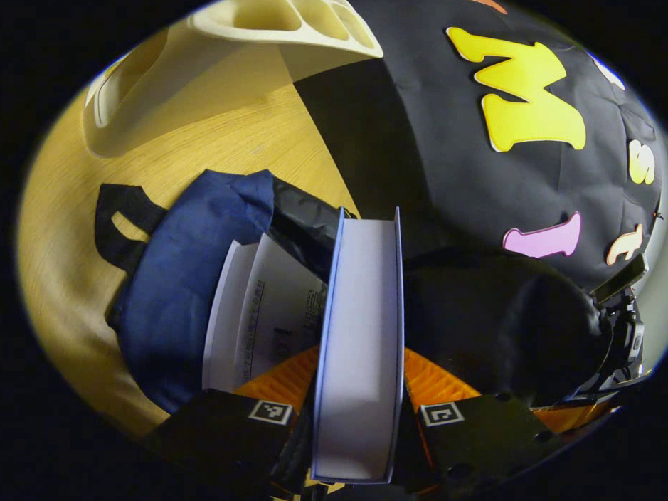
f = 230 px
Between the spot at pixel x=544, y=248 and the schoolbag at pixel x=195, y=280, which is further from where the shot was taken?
The spot at pixel x=544, y=248.
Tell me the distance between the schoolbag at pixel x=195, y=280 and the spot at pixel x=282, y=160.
About 22.3 cm.
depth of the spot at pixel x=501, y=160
About 33.8 cm.
